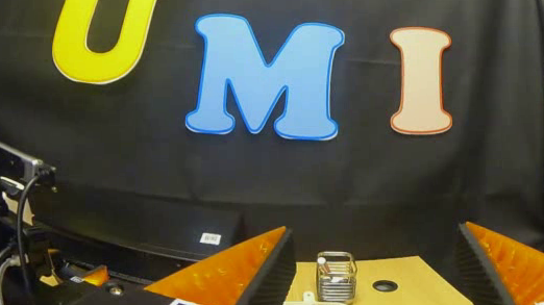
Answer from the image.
**Question:** Can you tell how far the point at [147, 243] is from the camera, in cm?
**Answer:** 46.5 centimeters

**Question:** I want to know how far the point at [272, 22] is from the camera. Answer in cm.
**Answer:** 68.6 centimeters

**Question:** What's the distance to the point at [392, 15] from the camera position, in cm?
**Answer:** 68.0 centimeters

**Question:** depth of the point at [299, 90]
Answer in cm.
**Answer:** 69.8 centimeters

**Question:** distance camera the point at [392, 118]
Answer in cm.
**Answer:** 70.4 centimeters

**Question:** Depth reading at the point at [538, 102], in cm?
**Answer:** 66.2 centimeters

